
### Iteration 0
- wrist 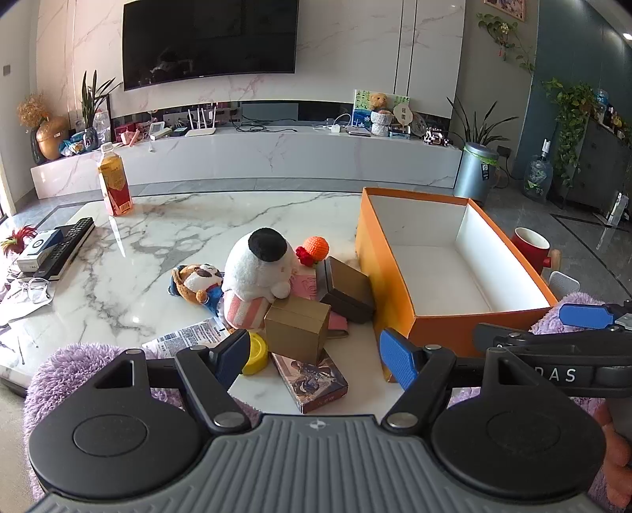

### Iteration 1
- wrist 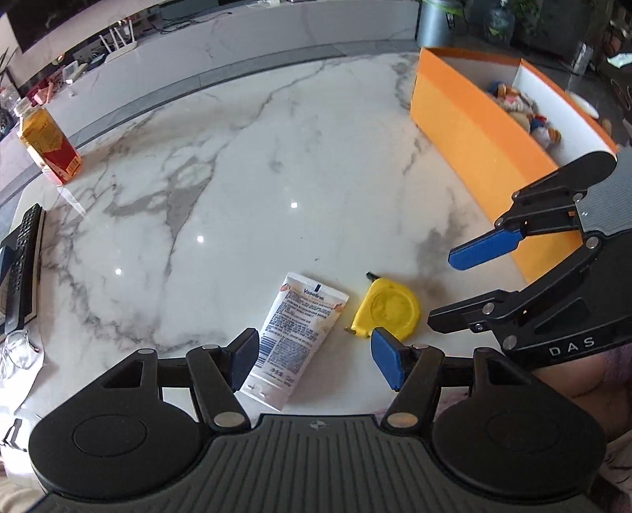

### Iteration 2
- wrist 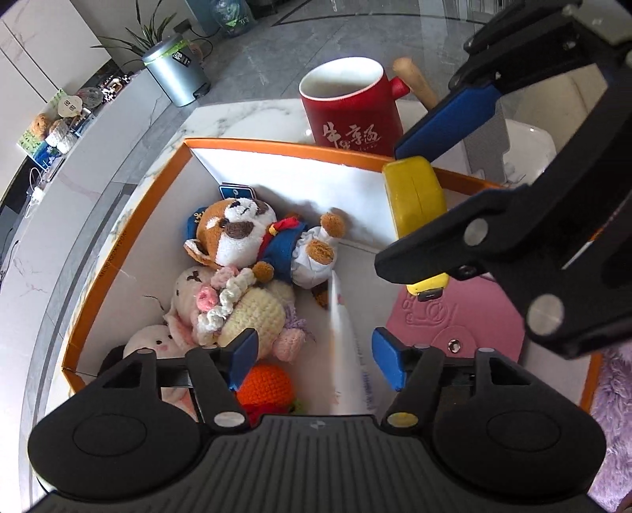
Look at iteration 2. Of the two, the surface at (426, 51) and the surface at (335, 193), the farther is the surface at (426, 51).
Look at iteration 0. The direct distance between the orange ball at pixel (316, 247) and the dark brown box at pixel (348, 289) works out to 11.5 cm.
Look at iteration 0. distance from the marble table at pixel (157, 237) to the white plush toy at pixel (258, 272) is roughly 34.9 cm
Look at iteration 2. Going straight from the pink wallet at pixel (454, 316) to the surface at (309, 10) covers 242.2 cm.
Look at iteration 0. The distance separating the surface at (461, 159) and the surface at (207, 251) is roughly 187.3 cm.
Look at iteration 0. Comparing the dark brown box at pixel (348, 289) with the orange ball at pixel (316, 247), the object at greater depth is the orange ball.
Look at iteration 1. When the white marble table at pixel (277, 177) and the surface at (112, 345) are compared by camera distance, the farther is the white marble table at pixel (277, 177).
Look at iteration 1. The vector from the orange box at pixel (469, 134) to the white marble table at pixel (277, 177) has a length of 21.5 cm.
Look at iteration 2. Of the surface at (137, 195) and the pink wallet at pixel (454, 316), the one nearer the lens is the pink wallet at pixel (454, 316).
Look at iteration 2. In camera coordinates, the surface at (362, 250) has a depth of 21.6 cm.
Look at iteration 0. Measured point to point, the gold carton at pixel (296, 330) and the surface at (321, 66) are 183.0 cm apart.
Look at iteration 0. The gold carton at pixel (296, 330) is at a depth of 26.9 cm.
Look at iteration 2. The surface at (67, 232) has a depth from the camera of 107.8 cm.
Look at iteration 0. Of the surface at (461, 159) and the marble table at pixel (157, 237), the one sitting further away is the surface at (461, 159).
